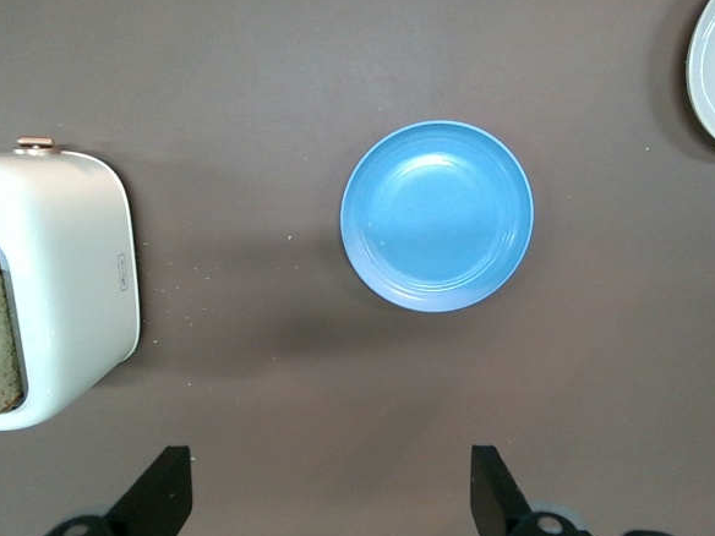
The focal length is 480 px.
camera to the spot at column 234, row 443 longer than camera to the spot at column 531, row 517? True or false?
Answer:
True.
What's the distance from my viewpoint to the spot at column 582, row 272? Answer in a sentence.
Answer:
The spot at column 582, row 272 is at a depth of 527 mm.
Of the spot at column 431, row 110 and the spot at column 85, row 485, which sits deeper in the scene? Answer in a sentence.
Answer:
In this photo, of the spot at column 431, row 110 and the spot at column 85, row 485, the more distant one is the spot at column 85, row 485.
